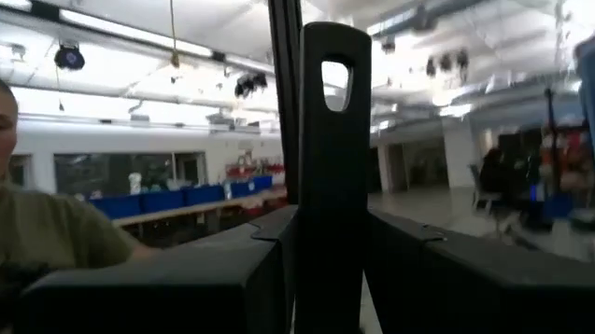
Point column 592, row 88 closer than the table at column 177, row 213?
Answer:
Yes
